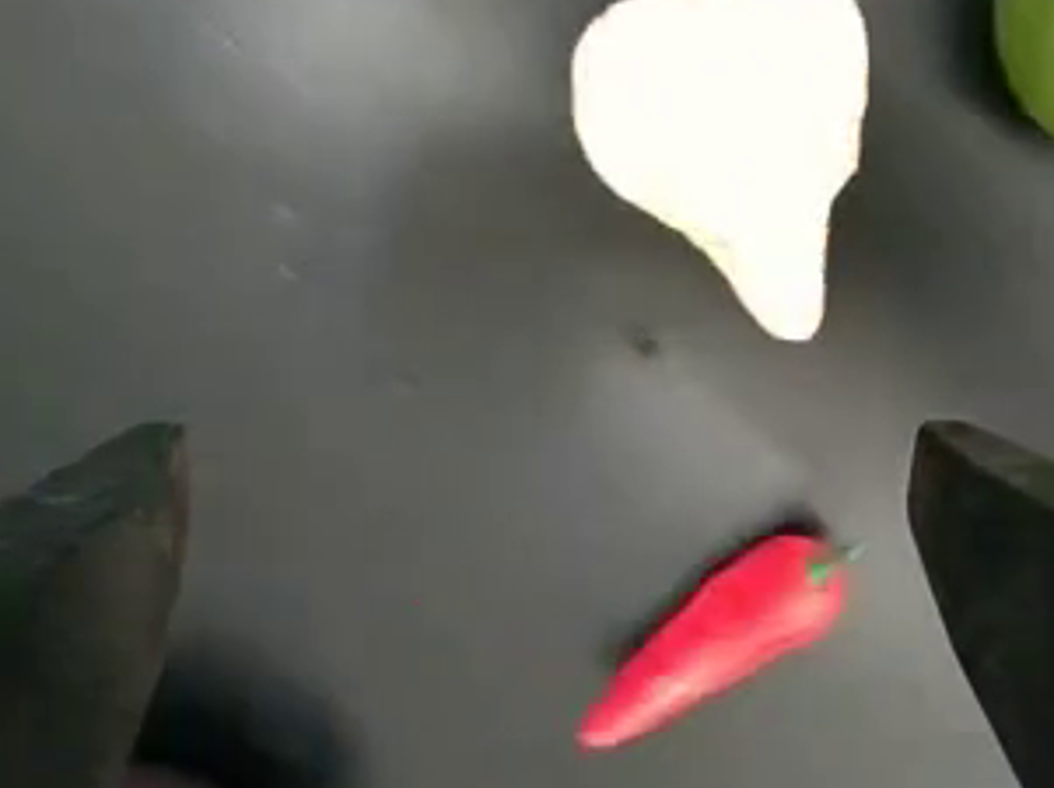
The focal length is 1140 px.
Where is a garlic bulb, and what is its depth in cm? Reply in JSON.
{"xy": [723, 57], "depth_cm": 15.6}
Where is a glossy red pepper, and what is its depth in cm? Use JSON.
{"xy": [768, 600], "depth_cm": 19.1}
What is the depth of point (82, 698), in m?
0.083
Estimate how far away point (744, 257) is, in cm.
17.0
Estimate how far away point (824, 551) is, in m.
0.193
